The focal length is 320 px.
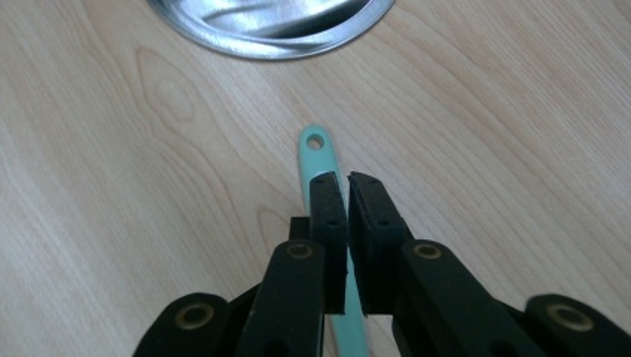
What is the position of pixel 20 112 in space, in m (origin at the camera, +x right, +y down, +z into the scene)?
(-0.134, -0.030, 0.146)

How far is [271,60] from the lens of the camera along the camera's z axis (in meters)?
0.159

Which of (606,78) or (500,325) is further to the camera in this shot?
(606,78)

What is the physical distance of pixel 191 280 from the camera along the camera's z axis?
0.450 ft

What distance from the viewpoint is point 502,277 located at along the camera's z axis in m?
0.146

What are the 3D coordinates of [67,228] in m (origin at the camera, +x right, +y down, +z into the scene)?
(-0.106, 0.022, 0.138)

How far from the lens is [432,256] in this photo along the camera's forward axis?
2.69 inches

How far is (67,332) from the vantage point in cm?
13.0

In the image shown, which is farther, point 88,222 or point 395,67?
point 395,67

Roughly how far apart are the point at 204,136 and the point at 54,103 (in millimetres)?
70

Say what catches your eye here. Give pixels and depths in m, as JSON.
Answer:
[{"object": "wooden table", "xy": [112, 185], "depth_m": 0.143}]

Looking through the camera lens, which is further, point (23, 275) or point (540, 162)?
point (540, 162)

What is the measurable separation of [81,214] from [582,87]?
9.83 inches

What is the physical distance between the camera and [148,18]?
159mm

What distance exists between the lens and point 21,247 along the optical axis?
0.135 m

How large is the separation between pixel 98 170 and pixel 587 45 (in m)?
0.252

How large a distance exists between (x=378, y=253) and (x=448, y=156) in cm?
9.9

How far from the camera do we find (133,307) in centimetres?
13.3
